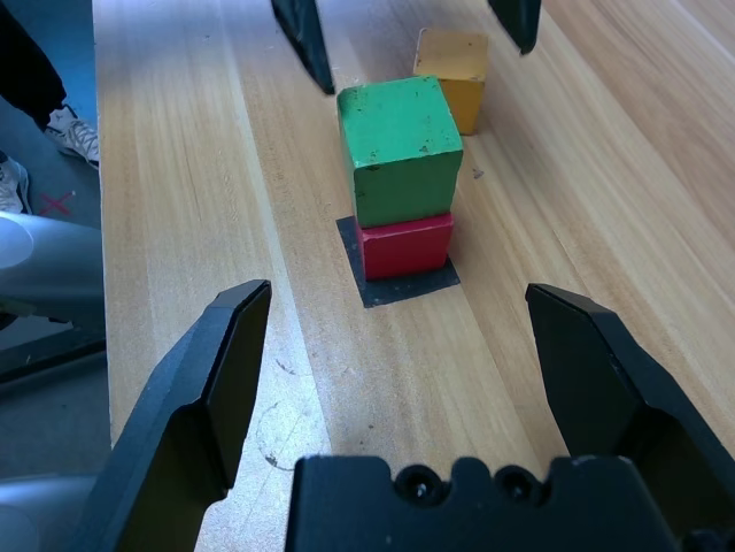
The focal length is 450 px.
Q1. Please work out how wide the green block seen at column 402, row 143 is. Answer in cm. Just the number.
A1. 4.3

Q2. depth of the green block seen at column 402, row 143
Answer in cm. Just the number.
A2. 16.7

